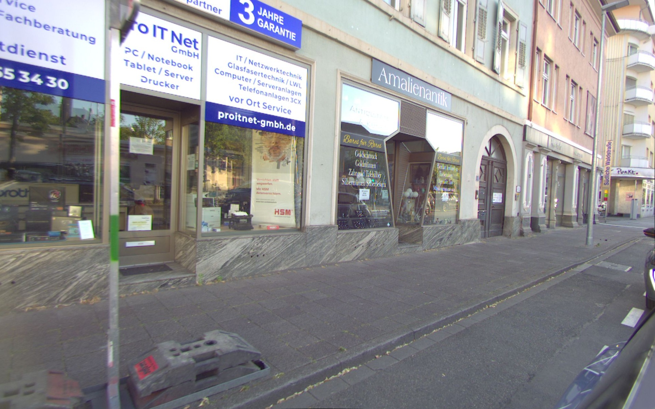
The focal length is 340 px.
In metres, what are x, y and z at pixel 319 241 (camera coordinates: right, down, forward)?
(-0.06, 0.68, 5.87)

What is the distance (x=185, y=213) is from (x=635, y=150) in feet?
141

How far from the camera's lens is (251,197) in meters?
5.91

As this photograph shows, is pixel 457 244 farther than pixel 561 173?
No

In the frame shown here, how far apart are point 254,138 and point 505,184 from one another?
9429 millimetres

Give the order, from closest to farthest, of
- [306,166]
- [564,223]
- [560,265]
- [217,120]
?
1. [217,120]
2. [306,166]
3. [560,265]
4. [564,223]

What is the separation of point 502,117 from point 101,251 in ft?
36.2

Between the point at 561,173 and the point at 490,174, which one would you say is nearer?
the point at 490,174

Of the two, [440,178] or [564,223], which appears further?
[564,223]

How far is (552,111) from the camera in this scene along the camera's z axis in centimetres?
1373

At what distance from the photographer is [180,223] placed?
5156 millimetres

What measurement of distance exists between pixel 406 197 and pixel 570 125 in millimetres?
10963

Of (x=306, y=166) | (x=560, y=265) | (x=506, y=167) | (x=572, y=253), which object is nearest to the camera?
(x=306, y=166)

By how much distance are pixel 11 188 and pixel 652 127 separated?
44268mm

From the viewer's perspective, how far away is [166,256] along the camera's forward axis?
5057 millimetres

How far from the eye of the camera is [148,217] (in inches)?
194

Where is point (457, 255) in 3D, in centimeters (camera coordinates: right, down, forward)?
(292, 116, 736)

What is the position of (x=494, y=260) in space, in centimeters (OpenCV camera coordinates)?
(357, 120, 705)

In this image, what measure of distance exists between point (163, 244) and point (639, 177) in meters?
43.1

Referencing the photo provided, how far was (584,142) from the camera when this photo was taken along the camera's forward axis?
674 inches

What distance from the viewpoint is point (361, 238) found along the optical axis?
256 inches

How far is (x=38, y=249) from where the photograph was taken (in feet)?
11.1

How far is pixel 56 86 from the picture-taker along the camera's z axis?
11.5 ft
